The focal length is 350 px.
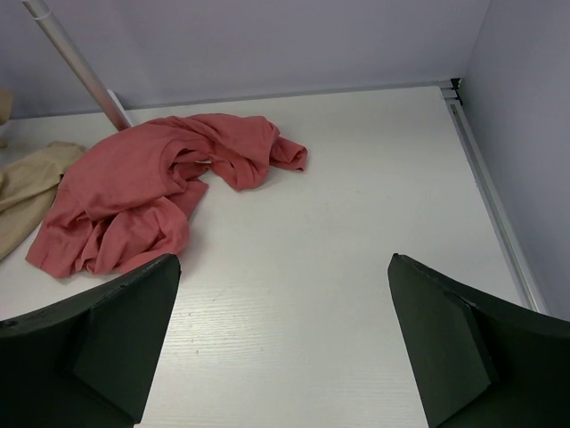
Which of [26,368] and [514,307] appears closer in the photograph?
[26,368]

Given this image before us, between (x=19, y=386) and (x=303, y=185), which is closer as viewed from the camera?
(x=19, y=386)

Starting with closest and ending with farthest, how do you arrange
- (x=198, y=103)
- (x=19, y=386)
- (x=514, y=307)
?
(x=19, y=386) → (x=514, y=307) → (x=198, y=103)

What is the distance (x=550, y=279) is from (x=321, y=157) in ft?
1.180

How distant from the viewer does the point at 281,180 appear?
22.41 inches

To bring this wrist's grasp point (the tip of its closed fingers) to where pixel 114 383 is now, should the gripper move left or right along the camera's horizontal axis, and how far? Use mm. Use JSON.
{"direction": "left", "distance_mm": 46}

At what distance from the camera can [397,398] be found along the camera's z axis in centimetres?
38.4

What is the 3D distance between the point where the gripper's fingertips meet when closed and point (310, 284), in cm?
32.8

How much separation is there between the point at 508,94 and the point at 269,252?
431 mm

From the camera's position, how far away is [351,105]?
0.652 metres

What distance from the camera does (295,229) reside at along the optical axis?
0.516 m

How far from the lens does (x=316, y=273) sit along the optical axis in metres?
0.475

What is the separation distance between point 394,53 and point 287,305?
1.635 ft

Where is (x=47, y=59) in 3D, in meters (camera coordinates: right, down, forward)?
(-0.448, -0.293, 0.663)

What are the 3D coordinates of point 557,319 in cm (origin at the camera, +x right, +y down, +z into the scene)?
(6.1, 2.4, 7.7)

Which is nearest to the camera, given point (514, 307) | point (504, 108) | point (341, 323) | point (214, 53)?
point (514, 307)

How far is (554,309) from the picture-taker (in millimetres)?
432

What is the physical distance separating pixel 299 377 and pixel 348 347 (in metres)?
0.068

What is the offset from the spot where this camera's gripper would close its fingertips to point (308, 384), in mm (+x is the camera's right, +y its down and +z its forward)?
(31, 177, 252)

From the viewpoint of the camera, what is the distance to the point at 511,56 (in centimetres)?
51.3

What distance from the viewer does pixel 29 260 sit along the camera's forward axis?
0.527 meters

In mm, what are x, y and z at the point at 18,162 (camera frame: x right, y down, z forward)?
(-447, -85, 588)

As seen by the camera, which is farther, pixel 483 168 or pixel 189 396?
pixel 483 168

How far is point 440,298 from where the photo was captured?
9.8 centimetres

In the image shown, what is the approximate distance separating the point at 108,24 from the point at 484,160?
68.4 cm

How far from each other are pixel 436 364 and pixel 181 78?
0.712 meters

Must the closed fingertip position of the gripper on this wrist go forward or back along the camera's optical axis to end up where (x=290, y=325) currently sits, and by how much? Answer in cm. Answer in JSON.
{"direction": "forward", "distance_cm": 29.1}
